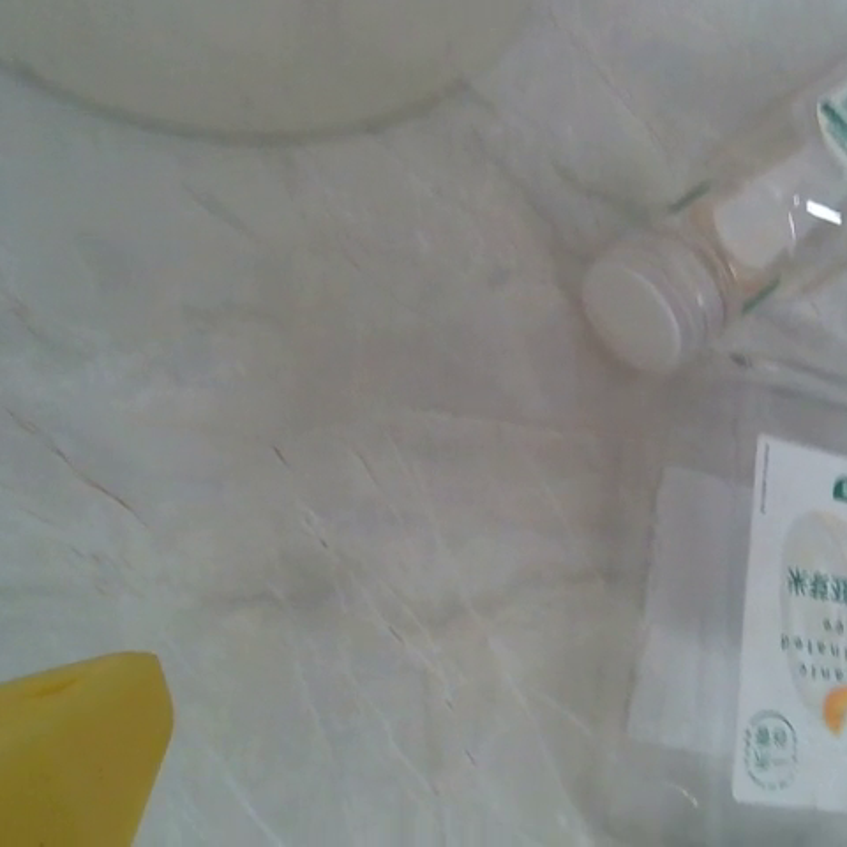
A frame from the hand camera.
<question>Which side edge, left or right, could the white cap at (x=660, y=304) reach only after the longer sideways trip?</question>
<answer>left</answer>
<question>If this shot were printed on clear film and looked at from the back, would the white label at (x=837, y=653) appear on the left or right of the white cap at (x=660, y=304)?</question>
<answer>left</answer>
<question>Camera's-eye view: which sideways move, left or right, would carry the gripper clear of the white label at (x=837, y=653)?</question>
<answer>left</answer>
